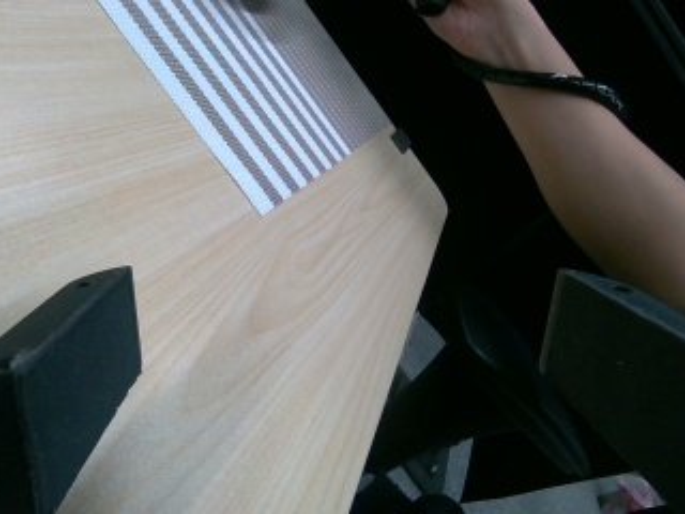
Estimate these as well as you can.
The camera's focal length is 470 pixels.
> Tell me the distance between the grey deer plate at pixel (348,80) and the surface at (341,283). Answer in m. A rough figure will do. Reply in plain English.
I don't see any grey deer plate in this image.
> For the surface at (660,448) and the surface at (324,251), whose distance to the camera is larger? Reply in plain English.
Comparing how far the surface at (660,448) and the surface at (324,251) are from the camera, the farther is the surface at (324,251).
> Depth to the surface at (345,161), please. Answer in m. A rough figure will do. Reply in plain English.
Measured from the camera, the surface at (345,161) is 0.32 m away.
